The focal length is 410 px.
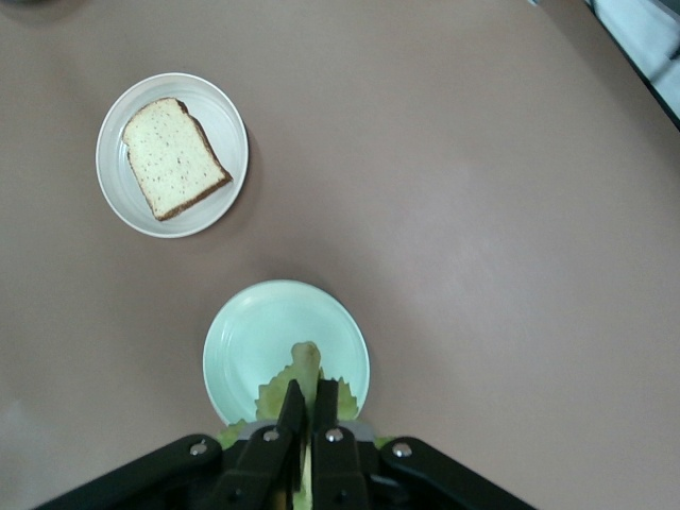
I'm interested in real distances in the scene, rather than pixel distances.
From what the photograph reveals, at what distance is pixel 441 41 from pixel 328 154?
0.601ft

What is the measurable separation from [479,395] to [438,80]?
0.37 m

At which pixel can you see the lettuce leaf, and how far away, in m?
(302, 375), 0.157 m

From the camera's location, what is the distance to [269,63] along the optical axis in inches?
19.76

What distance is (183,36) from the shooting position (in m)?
0.52

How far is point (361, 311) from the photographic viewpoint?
0.49 meters

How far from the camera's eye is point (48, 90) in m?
0.55

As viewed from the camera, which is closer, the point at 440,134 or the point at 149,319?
the point at 440,134

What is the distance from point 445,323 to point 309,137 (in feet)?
0.89

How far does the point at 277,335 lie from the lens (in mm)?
492

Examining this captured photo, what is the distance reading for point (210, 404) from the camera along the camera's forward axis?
514 mm

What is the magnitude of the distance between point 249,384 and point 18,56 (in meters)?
0.54

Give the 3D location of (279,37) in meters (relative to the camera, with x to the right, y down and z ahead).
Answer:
(-0.077, -0.268, 0.500)

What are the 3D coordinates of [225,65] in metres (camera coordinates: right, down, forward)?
(-0.146, -0.239, 0.510)

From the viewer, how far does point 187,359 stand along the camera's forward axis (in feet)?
1.70

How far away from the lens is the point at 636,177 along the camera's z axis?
0.44 meters

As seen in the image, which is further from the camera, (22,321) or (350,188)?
(22,321)

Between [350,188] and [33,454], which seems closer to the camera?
[350,188]
